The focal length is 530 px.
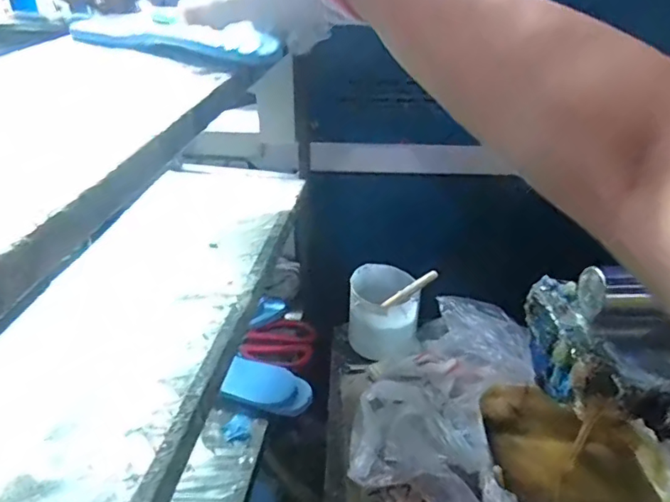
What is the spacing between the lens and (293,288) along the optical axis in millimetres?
783

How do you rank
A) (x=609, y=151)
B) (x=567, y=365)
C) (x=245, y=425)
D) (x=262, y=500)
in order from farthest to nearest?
(x=262, y=500)
(x=245, y=425)
(x=567, y=365)
(x=609, y=151)

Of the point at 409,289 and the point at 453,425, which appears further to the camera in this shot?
the point at 409,289

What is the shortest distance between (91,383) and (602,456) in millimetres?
491

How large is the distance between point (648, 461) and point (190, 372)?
17.44 inches

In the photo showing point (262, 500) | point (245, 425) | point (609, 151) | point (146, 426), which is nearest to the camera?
point (609, 151)

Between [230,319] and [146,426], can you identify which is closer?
[146,426]

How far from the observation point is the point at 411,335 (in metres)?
0.653

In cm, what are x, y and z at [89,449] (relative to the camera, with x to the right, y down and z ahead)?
(-16.6, 13.5, 35.6)

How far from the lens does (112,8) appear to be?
2.976 ft

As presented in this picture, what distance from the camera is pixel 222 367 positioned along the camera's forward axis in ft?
1.377

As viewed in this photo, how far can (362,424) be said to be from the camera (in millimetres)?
528

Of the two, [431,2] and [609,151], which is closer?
[609,151]

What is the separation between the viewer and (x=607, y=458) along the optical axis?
0.533 m

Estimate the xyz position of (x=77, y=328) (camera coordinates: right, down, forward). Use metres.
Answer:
(-0.232, 0.069, 0.474)

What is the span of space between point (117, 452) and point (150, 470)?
0.107 ft

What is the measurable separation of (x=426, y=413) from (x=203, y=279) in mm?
257

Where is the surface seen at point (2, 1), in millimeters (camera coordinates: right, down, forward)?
(-1041, -781, 1648)

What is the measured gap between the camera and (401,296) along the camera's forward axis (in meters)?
0.654

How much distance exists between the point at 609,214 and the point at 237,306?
1.028 feet

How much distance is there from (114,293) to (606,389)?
0.439 metres

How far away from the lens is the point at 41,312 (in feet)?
1.609

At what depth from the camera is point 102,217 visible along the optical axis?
0.779 feet
